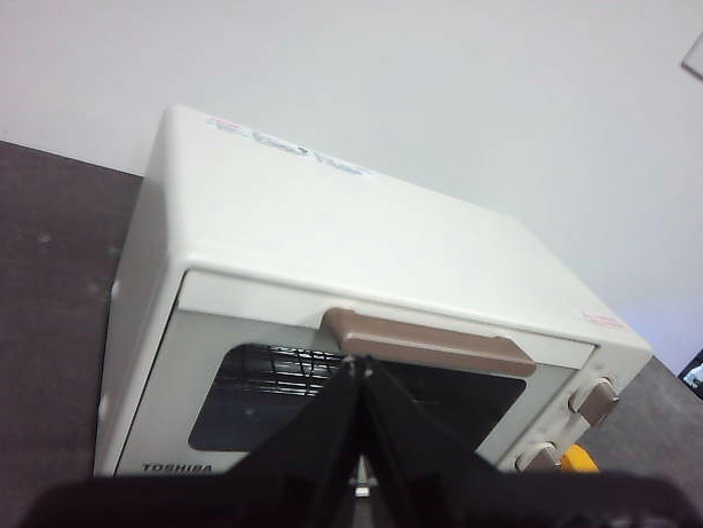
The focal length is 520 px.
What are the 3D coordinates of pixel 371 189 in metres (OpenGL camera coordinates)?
(0.016, 0.060, -0.419)

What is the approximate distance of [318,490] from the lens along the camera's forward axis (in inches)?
2.96

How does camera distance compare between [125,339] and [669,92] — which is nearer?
[125,339]

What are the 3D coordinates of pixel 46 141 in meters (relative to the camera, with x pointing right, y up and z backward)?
(-0.386, 0.155, -0.669)

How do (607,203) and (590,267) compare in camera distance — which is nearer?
(607,203)

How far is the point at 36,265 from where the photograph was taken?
49.0 centimetres

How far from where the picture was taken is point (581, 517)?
0.05m

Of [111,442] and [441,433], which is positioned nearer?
[441,433]

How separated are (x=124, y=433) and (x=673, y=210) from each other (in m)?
1.17

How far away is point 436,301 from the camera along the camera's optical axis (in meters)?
0.30

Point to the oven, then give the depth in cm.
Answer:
(329,258), 28.6 cm

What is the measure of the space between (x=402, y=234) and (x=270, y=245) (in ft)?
0.41

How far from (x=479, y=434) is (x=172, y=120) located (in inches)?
12.78

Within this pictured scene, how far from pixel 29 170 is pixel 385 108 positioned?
46.8 cm

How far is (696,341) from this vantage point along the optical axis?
4.817ft

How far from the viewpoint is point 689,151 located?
1.02m

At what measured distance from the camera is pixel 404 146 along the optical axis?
31.98 inches

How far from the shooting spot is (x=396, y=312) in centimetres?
28.8
